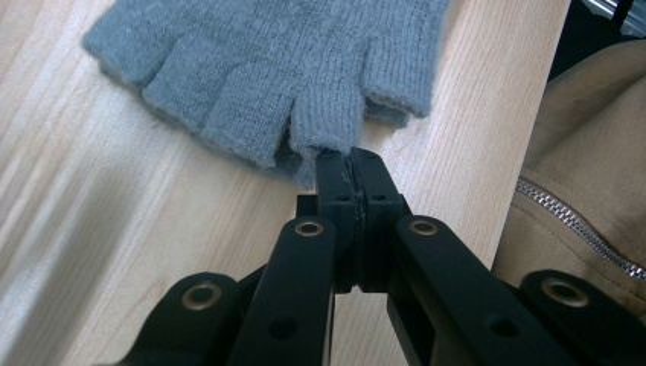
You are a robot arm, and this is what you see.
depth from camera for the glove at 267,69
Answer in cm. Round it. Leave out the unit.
12

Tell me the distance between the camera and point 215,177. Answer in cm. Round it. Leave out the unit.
13

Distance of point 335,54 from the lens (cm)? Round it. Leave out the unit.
12

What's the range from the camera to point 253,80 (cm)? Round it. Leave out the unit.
11

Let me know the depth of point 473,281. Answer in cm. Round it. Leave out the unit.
6

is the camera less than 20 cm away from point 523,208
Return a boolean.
True

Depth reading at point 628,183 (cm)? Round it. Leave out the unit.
16

